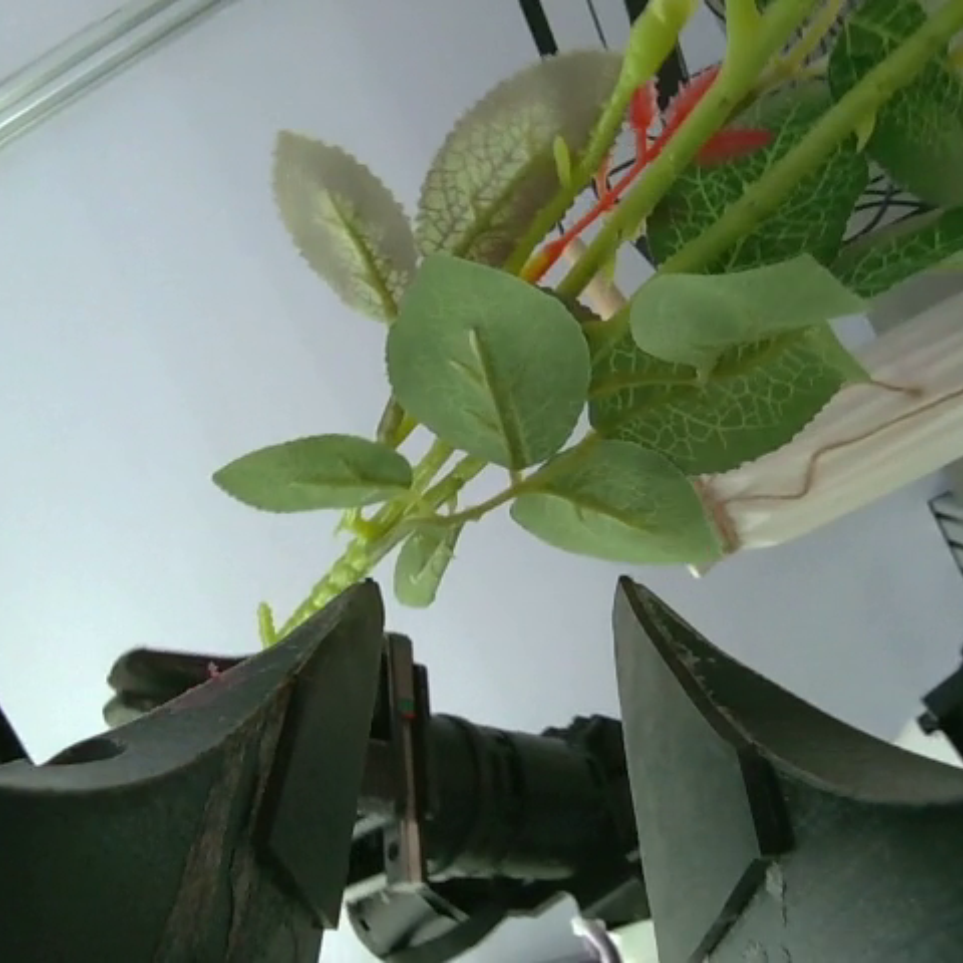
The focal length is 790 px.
Input: How far must the arm move sideways so the gripper is aligned with the stem at [853, 109]? Measure in millimeters. A rough figure will do.
Output: Something like 57mm right.
Input: Determine if the end effector, advanced 20mm along its pointing direction, would still be short of the stem at [853, 109]. Yes or no?
Output: Yes.
